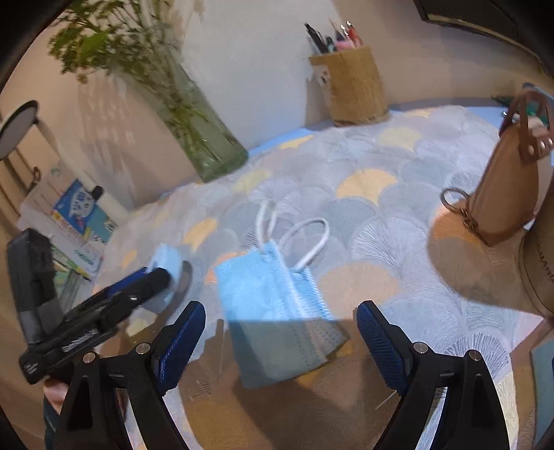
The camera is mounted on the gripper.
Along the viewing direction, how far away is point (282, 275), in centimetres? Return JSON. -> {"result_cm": 14.2}
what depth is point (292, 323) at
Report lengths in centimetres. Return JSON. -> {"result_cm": 12.2}
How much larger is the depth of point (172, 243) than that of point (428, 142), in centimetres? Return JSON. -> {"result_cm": 9.1}
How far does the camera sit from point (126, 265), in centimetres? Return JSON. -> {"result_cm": 30.2}
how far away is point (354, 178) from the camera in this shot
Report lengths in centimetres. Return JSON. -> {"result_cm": 18.8}
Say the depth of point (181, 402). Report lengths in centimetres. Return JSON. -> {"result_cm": 12.2}
